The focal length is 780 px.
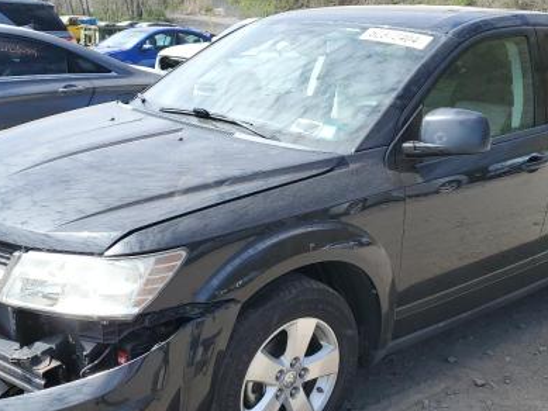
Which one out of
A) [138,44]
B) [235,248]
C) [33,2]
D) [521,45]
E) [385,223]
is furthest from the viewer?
[138,44]

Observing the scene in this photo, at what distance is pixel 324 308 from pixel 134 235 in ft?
2.83

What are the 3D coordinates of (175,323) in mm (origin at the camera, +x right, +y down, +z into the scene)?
(-320, 382, 2526)

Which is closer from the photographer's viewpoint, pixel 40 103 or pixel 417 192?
pixel 417 192

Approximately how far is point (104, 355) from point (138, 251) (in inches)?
13.6

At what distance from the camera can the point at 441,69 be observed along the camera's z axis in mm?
3472

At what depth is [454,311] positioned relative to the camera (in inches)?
147

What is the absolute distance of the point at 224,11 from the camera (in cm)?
6276

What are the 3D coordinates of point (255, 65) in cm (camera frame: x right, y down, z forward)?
(-9, -68, 384)

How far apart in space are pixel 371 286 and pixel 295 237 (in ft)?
1.79

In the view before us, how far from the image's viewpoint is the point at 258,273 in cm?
270

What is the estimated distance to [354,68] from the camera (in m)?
3.55

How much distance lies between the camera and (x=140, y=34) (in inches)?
701

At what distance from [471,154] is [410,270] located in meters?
0.56

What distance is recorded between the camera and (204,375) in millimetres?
2583

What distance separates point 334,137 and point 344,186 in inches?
11.9

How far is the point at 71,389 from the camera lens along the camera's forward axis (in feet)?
7.75

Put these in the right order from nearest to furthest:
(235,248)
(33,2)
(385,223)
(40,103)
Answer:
(235,248) < (385,223) < (40,103) < (33,2)

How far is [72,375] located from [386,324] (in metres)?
1.40

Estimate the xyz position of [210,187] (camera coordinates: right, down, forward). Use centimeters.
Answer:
(-22, -6, 278)

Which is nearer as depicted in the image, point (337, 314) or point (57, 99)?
point (337, 314)

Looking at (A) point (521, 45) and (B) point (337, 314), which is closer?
(B) point (337, 314)

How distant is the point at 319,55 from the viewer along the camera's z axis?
3.69 m
